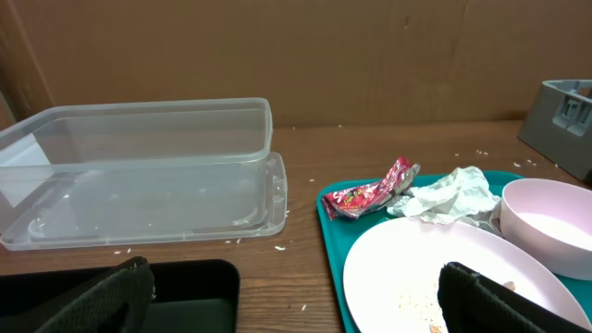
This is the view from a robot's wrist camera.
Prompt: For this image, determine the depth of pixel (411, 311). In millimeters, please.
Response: 254 mm

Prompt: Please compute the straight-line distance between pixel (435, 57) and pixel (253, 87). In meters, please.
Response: 0.347 m

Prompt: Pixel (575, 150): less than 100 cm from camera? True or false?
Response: True

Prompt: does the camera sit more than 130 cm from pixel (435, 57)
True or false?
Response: False

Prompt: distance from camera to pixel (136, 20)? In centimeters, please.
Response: 50.4 cm

